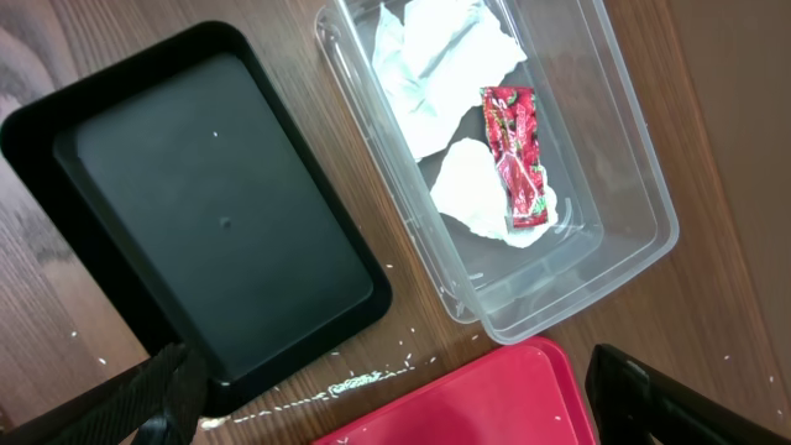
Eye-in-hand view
> Along the tool's pointing axis, how far past the tip is the black tray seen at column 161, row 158 (centimeters)? Roughly is fine. Digits only.
25
> By how much, and which way, is the black tray off to the side of the gripper (centimeters)? Roughly is fine.
left by 20
